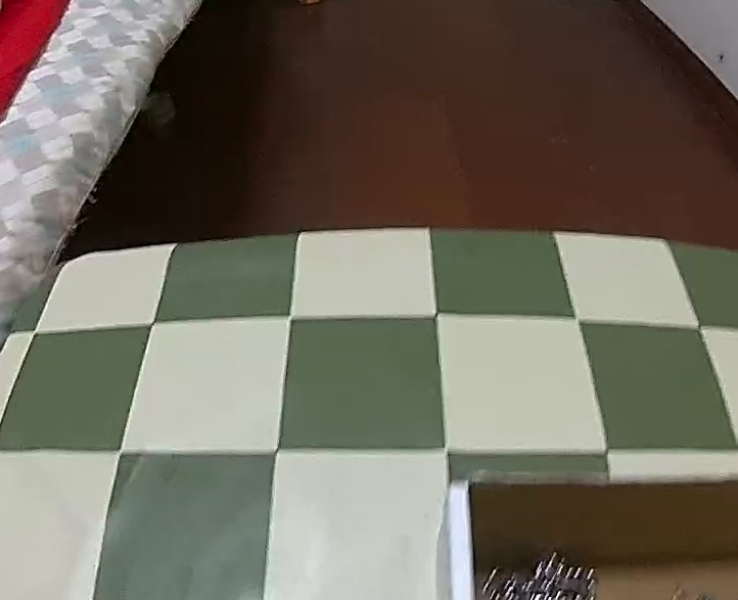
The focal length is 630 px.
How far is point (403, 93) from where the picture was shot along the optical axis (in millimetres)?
1423

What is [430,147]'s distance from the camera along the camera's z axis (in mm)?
1259

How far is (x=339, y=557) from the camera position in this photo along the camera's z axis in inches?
9.42

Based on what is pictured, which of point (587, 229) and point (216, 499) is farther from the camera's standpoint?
point (587, 229)

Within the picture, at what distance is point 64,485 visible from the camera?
26.3 cm

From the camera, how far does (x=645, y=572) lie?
0.750 feet

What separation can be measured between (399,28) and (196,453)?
1.70 meters

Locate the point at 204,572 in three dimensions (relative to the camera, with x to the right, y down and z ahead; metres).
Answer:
(-0.068, 0.110, 0.234)

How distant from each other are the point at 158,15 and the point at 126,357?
2.078 ft

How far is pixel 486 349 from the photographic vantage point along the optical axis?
1.027 feet

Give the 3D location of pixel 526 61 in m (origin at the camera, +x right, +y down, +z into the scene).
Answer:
(0.416, -0.657, 1.571)

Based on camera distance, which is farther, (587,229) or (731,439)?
(587,229)

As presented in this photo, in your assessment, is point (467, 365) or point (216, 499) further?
point (467, 365)

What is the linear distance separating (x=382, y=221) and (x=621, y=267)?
757mm

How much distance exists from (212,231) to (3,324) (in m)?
0.72

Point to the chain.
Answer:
(539, 599)

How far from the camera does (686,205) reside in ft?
3.80

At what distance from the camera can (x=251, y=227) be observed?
1090 millimetres
